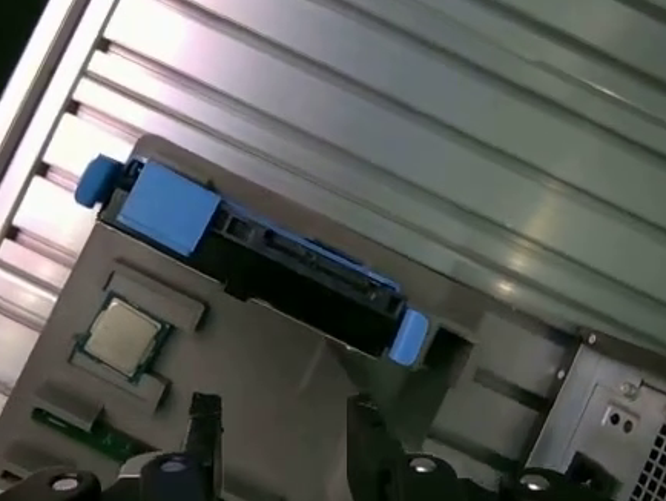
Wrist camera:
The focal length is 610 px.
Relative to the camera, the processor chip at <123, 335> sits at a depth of 32.5 cm.
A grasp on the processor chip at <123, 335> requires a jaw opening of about 3.5 cm.
